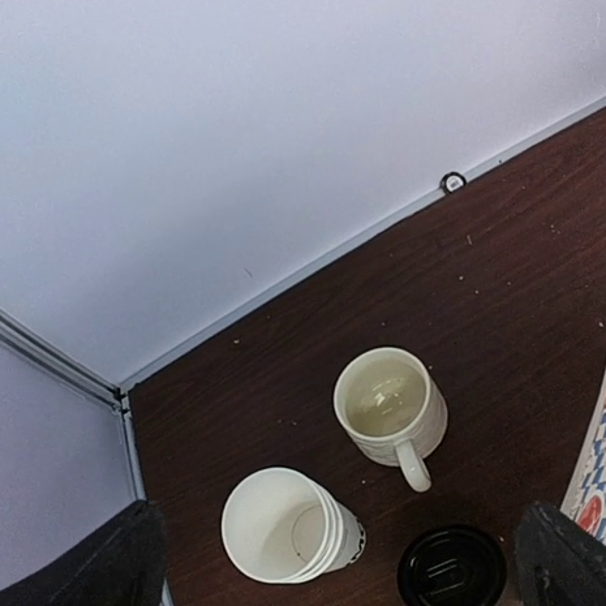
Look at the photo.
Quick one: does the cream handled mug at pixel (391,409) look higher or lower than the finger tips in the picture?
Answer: In the picture, the cream handled mug at pixel (391,409) appears higher than the finger tips.
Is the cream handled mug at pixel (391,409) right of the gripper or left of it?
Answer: right
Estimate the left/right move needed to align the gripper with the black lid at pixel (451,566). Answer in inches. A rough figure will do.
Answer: Just about 4 inches to the right.
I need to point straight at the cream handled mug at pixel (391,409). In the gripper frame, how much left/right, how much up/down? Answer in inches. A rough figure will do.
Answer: To center the cream handled mug at pixel (391,409) on the tool axis, the gripper moves 2 inches to the right and 8 inches down.
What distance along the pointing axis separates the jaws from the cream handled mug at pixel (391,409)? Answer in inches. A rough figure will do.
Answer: Approximately 12 inches.
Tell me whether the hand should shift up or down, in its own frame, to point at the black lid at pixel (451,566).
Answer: In the tool frame, the vertical direction toward the black lid at pixel (451,566) is down.
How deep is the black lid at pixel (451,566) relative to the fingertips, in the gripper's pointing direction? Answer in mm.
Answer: The black lid at pixel (451,566) is 137 millimetres ahead.
